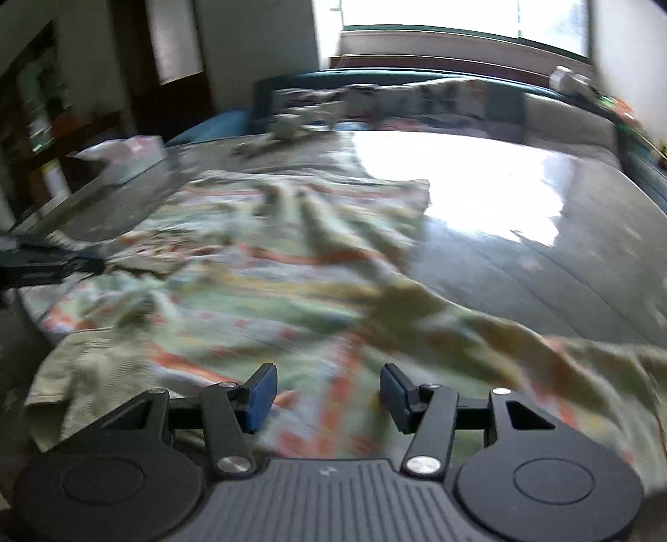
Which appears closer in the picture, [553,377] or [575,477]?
[575,477]

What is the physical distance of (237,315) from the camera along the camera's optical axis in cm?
20.8

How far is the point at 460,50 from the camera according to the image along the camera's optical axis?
1.80 metres

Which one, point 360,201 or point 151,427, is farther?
point 360,201

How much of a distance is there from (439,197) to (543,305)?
0.567ft

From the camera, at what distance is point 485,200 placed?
32.4 centimetres

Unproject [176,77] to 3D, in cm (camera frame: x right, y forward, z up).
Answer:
(-127.9, 209.0, 163.2)

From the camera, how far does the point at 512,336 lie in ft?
0.56

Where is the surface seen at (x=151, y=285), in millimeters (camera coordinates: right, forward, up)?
(-146, 231, -9)

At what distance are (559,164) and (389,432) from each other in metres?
0.53

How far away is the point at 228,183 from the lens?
41.8cm

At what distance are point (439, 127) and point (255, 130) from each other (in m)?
1.03

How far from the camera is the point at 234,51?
5.442 feet

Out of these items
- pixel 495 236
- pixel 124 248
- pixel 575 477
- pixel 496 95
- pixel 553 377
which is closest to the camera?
pixel 575 477

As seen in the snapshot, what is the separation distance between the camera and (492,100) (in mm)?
1415

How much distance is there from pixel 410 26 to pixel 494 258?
2.53 m

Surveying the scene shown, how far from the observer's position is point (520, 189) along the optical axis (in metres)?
0.35

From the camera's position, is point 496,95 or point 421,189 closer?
point 421,189

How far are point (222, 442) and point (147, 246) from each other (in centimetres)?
31.0

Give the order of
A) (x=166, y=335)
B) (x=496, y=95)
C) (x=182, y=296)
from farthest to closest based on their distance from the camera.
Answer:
(x=496, y=95), (x=182, y=296), (x=166, y=335)

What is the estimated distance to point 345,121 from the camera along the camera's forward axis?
5.163ft

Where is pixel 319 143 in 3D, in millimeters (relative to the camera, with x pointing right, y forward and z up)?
(-23, 522, 219)

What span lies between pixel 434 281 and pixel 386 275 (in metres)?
0.04
